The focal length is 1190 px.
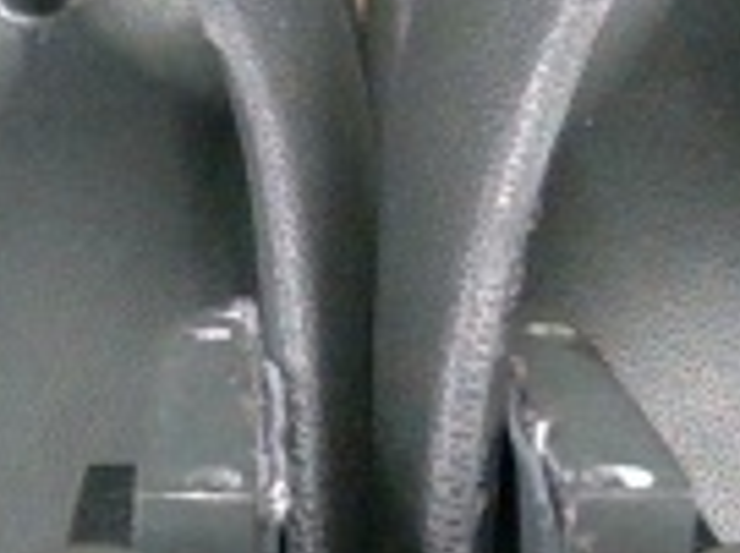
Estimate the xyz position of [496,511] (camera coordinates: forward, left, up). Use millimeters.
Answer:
(90, -9, -18)

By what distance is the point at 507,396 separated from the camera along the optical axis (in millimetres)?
92

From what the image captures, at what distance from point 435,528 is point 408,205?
0.029m

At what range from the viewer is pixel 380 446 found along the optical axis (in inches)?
3.81

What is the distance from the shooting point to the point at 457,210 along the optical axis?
0.097 meters

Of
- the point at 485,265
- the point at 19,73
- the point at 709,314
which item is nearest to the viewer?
the point at 485,265

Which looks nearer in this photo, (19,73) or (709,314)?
(709,314)

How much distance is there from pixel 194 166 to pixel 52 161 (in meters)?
0.022

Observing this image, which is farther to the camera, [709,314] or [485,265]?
[709,314]

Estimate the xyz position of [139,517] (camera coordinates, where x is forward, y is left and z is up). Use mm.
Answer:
(77, 15, -16)

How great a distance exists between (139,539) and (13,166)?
0.357 ft

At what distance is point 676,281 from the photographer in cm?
15.8

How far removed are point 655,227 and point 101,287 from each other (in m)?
0.076

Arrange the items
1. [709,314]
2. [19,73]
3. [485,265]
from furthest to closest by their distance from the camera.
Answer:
[19,73], [709,314], [485,265]

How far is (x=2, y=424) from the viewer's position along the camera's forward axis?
6.26 inches

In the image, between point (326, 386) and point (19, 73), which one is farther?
point (19, 73)

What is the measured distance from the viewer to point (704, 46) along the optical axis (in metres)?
0.176

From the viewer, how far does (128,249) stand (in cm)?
16.9

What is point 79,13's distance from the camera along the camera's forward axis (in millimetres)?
182

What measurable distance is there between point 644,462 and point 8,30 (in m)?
0.135

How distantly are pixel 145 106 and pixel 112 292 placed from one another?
1.17 inches

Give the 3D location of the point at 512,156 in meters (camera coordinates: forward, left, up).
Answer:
(0.096, -0.011, 0.009)

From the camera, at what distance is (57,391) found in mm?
160
